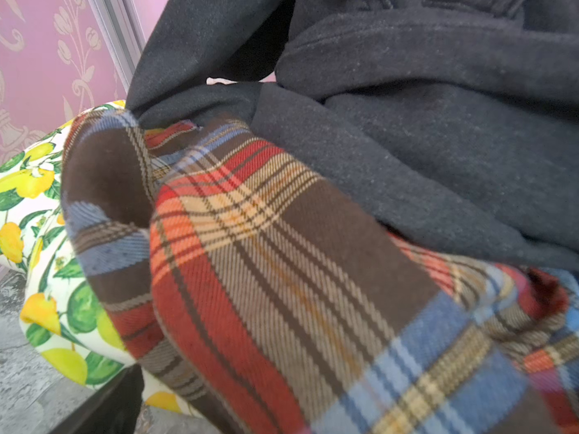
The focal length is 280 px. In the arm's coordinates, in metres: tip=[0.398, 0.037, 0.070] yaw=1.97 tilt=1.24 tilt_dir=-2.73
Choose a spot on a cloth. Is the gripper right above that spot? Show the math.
Cloth: pixel (478, 103)
Going straight down, the gripper lands at: (277, 421)
Gap right in the picture ≈ 0.069 m
Gap up in the picture ≈ 0.060 m
Picture right, in the arm's axes = (cos(yaw), sin(yaw)) = (cos(1.97), sin(1.97)) = (-0.389, 0.921)
Picture up, in the arm's axes = (-sin(yaw), cos(yaw)) = (-0.921, -0.389)
Move = gap right × picture right + gap up × picture up = 0.069 × (-0.389, 0.921) + 0.060 × (-0.921, -0.389) = (-0.082, 0.040) m
Target = tip + move = (0.398, 0.037) + (-0.082, 0.040) = (0.316, 0.077) m
Distance to move = √((-0.082)² + 0.040²) = 0.091 m
Lined up (within 0.02 m)? 0.091 ≥ 0.02, so no
